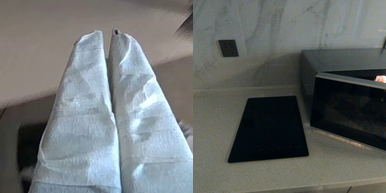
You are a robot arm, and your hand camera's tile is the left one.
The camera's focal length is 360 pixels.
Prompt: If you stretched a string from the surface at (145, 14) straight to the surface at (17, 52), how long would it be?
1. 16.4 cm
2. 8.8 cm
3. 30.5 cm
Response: 1

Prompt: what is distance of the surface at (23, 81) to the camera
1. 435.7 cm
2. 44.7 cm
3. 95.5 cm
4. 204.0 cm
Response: 2

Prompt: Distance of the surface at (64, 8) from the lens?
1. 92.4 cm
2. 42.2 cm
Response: 2

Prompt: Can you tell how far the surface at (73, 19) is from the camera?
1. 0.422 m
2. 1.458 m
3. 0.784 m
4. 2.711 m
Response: 1

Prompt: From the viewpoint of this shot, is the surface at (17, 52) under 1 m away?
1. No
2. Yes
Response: 2

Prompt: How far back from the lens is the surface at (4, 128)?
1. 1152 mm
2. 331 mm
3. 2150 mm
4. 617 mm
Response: 1

